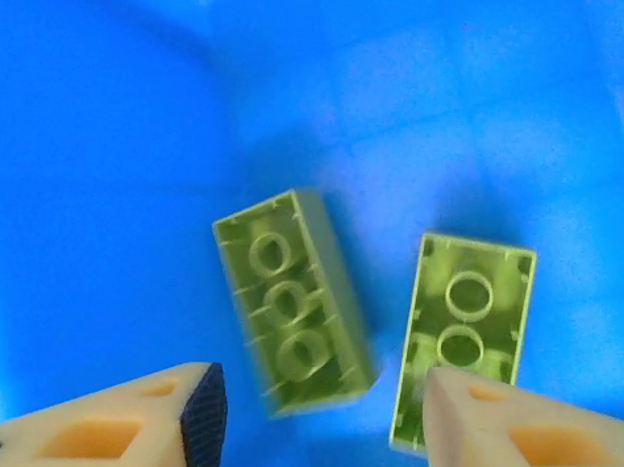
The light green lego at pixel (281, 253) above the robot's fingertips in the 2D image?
yes
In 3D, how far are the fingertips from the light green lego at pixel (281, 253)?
2.9 in
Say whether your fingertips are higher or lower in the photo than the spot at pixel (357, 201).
lower
